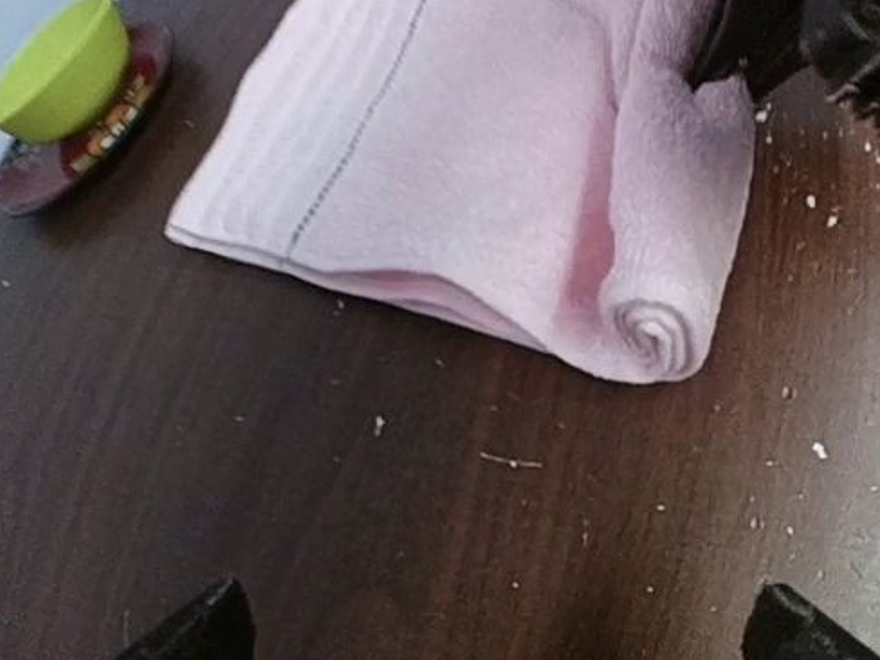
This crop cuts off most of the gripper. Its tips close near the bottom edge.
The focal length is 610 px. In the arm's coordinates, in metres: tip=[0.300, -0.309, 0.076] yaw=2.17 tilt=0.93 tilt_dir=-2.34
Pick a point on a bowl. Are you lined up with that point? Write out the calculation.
Bowl: pixel (58, 83)
Spot straight below the gripper: (564, 619)
Error right in the picture ≈ -0.256 m
Error up in the picture ≈ 0.238 m
Picture right, in the arm's axes = (cos(yaw), sin(yaw)) = (cos(2.17), sin(2.17)) = (-0.564, 0.826)
Picture up, in the arm's axes = (-sin(yaw), cos(yaw)) = (-0.826, -0.564)
Move = error right × picture right + error up × picture up = -0.256 × (-0.564, 0.826) + 0.238 × (-0.826, -0.564) = (-0.052, -0.346) m
Target = tip + move = (0.300, -0.309) + (-0.052, -0.346) = (0.248, -0.655) m
Length of the move = √((-0.052)² + (-0.346)²) = 0.350 m
Lined up (within 0.02 m)? 0.350 ≥ 0.02, so no
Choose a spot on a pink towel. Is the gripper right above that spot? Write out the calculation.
Pink towel: pixel (491, 159)
Spot straight below the gripper: (564, 619)
Error right in the picture ≈ -0.016 m
Error up in the picture ≈ 0.144 m
Picture right, in the arm's axes = (cos(yaw), sin(yaw)) = (cos(2.17), sin(2.17)) = (-0.564, 0.826)
Picture up, in the arm's axes = (-sin(yaw), cos(yaw)) = (-0.826, -0.564)
Move = error right × picture right + error up × picture up = -0.016 × (-0.564, 0.826) + 0.144 × (-0.826, -0.564) = (-0.110, -0.094) m
Target = tip + move = (0.300, -0.309) + (-0.110, -0.094) = (0.190, -0.403) m
Length of the move = √((-0.110)² + (-0.094)²) = 0.145 m
Lined up (within 0.02 m)? 0.145 ≥ 0.02, so no
